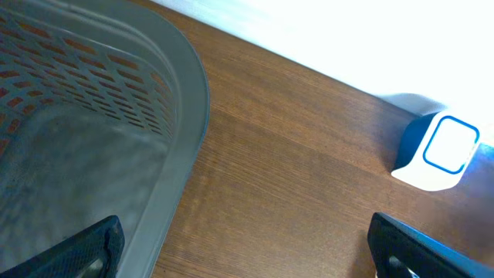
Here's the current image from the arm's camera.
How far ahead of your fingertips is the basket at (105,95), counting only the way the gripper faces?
21.9 cm along the approach axis.
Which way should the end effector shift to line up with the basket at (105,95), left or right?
I'd say left.
